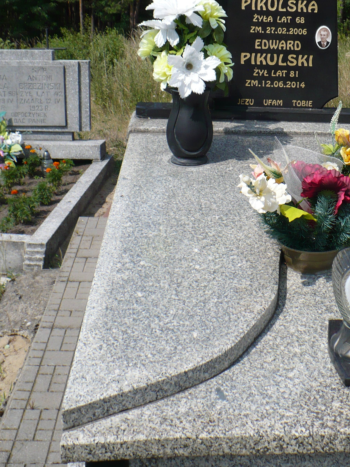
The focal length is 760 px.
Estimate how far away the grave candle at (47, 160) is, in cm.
421.6
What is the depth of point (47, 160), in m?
4.179
